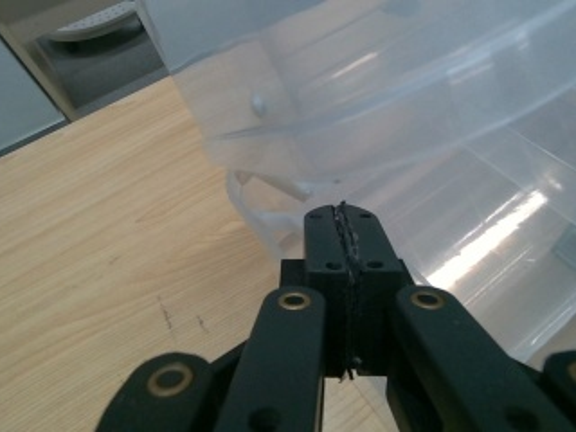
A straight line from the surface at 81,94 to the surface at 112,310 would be 1.491 m long.
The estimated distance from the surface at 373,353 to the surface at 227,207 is 0.270 m.
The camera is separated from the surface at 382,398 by 0.235 m.
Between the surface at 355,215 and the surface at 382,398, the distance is 0.167 m.
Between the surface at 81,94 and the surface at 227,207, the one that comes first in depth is the surface at 227,207.
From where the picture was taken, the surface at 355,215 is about 0.116 m away.
